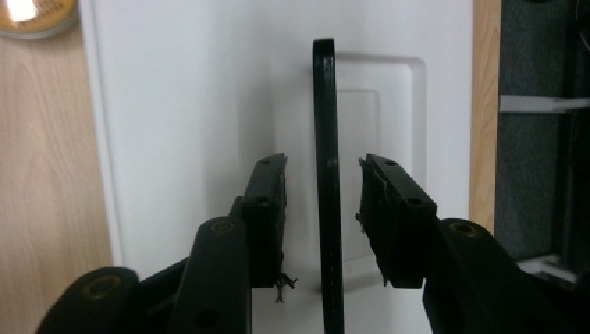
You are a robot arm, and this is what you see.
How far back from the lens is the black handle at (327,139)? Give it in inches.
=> Somewhere near 3.3 inches.
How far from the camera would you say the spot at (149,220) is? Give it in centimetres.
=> About 11.7 centimetres.
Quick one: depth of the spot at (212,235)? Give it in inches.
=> It's roughly 2.7 inches from the lens.
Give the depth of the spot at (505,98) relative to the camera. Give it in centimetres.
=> Estimated at 120.4 centimetres.
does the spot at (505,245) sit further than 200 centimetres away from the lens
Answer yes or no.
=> No
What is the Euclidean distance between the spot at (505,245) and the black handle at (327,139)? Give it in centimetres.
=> I get 160.6 centimetres.
